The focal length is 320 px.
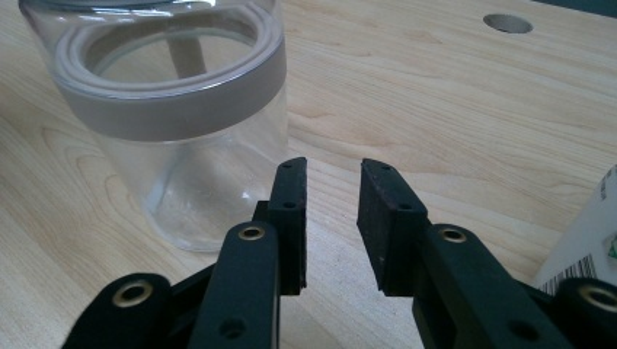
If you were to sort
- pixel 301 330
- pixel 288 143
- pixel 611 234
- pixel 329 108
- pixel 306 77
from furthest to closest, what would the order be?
pixel 306 77
pixel 329 108
pixel 288 143
pixel 301 330
pixel 611 234

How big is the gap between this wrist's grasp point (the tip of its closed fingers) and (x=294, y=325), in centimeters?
6.4

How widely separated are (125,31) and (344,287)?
0.144 meters

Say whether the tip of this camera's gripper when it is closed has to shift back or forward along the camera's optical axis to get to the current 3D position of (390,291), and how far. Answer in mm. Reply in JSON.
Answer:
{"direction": "back", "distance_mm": 31}

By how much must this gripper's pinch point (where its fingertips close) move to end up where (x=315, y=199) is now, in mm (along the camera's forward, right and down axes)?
(66, -5, 8)

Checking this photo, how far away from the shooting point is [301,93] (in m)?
0.246

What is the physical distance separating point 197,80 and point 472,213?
15.6cm

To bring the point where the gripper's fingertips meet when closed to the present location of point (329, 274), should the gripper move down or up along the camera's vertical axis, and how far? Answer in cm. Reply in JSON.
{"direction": "down", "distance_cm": 4.1}

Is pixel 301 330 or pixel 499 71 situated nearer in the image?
pixel 301 330

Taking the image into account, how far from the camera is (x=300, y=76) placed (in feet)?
0.860

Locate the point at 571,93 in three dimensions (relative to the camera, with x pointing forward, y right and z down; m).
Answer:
(0.252, 0.211, -0.065)

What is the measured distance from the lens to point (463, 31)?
0.323 meters

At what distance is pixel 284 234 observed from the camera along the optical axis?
3.00 inches

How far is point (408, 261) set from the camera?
78 mm

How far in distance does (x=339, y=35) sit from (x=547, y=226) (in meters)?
0.238

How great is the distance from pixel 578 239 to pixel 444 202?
82 mm

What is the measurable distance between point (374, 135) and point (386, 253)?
14.6cm

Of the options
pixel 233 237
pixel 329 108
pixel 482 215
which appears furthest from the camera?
pixel 329 108

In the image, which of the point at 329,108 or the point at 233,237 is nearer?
the point at 233,237

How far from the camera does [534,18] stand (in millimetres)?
347

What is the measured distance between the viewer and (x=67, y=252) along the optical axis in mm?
155

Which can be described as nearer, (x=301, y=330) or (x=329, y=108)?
(x=301, y=330)

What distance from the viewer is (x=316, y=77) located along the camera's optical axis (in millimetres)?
261

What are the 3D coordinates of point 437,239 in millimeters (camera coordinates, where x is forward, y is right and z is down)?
(70, 29, 14)

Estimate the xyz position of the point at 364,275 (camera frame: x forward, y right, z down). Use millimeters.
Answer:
(150, 27, 48)

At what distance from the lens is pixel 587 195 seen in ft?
0.603

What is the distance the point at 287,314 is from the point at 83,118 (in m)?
0.107
